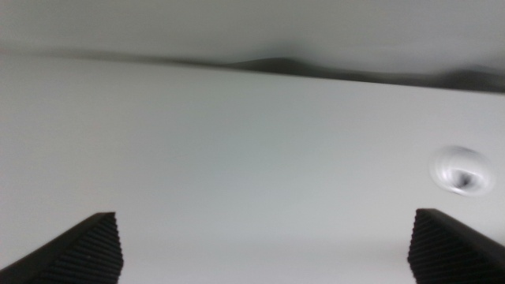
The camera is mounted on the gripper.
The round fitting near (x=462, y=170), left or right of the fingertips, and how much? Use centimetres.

23 cm right.

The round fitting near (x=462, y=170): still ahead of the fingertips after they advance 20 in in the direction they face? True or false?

False.

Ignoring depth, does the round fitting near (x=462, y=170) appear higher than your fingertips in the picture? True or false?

True.

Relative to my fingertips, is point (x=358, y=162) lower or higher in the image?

Higher.

